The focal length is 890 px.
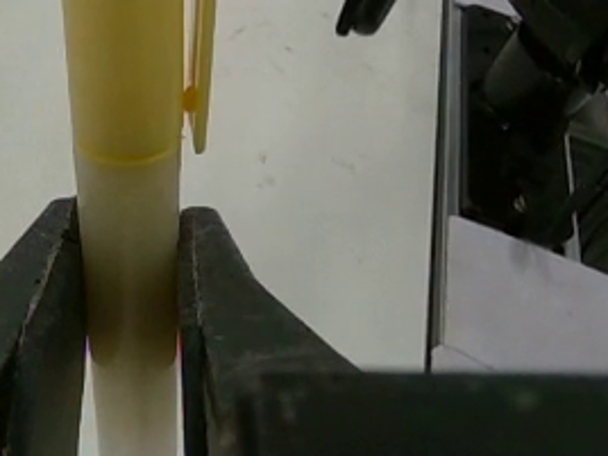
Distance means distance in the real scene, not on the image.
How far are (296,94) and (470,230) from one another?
0.440 ft

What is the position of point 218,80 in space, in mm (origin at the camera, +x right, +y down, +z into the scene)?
(-53, -92, 550)

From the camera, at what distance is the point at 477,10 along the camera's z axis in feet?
2.191

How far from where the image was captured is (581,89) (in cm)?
56.6

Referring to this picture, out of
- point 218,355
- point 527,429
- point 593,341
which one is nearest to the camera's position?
point 527,429

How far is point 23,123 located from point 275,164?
0.148 m

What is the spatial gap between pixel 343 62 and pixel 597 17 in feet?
0.538

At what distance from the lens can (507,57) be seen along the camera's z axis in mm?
582

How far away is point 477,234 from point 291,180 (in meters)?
0.116

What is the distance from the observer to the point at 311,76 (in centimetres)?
58.1

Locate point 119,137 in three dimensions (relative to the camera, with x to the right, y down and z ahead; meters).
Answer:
(-0.023, -0.011, 0.107)

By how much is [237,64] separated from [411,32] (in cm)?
14.7

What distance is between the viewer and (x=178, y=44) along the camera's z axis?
104 millimetres

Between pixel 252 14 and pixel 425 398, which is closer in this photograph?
pixel 425 398

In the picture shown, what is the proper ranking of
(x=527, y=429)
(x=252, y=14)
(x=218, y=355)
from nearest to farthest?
(x=527, y=429) → (x=218, y=355) → (x=252, y=14)

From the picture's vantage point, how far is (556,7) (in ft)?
1.698

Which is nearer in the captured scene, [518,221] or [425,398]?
[425,398]

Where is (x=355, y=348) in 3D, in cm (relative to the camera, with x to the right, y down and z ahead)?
(2.4, 6.1, 47.6)

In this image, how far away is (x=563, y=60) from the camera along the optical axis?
535 mm

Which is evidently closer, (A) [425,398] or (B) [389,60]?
(A) [425,398]

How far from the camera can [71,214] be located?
13.0cm

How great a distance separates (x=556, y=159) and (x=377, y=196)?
5.47 inches

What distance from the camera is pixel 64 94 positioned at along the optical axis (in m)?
0.502
